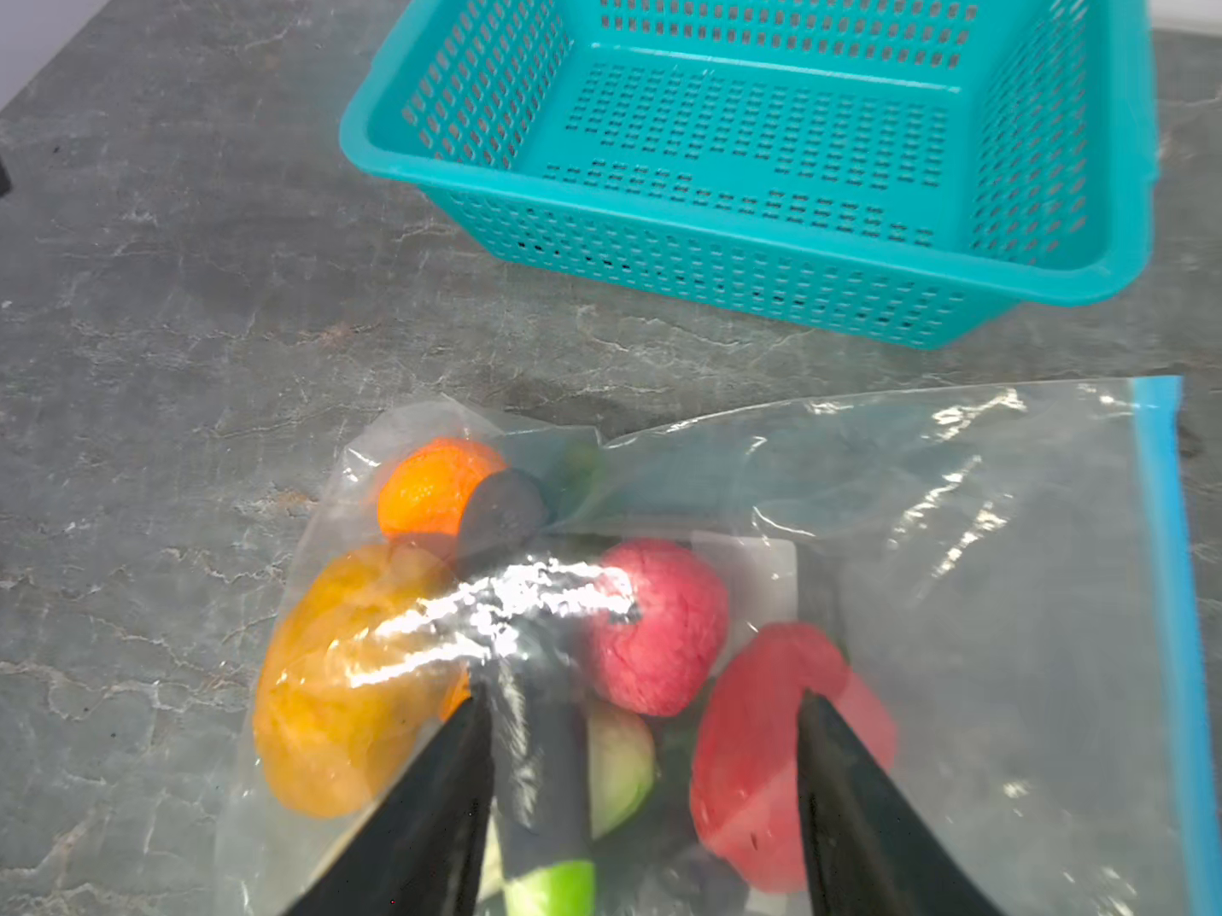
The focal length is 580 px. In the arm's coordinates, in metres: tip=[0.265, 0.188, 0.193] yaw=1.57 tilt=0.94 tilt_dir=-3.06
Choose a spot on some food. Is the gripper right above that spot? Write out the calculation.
Food: pixel (654, 649)
Spot straight below the gripper: (679, 718)
Gap right in the image: about -0.007 m
Gap up in the image: about 0.022 m
Image right, in the arm's axes = (cos(yaw), sin(yaw)) = (cos(1.57), sin(1.57)) = (0.001, 1.000)
Image up, in the arm's axes = (-sin(yaw), cos(yaw)) = (-1.000, 0.001)
Move = gap right * image right + gap up * image up = -0.007 * (0.001, 1.000) + 0.022 * (-1.000, 0.001) = (-0.022, -0.007) m
New position = tip + move = (0.265, 0.188) + (-0.022, -0.007) = (0.243, 0.181) m
Length of the move = sqrt((-0.022)^2 + (-0.007)^2) = 0.023 m
Lined up (within 0.02 m)? 0.023 >= 0.02, so no
